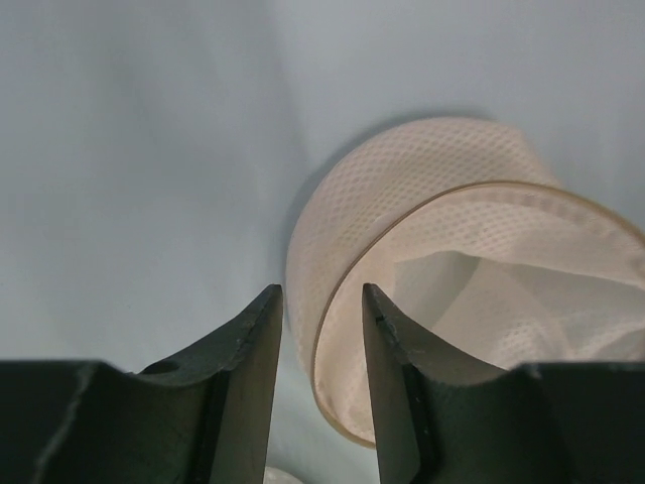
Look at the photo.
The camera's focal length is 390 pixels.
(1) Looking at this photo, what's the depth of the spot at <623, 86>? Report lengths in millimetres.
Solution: 232
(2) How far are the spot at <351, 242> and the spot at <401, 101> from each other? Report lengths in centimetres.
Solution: 7.7
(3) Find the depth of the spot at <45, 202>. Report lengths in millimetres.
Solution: 183
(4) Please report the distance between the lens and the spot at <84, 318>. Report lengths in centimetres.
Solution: 20.1
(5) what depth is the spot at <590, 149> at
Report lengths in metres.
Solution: 0.236
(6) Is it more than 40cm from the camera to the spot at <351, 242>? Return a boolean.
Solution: False
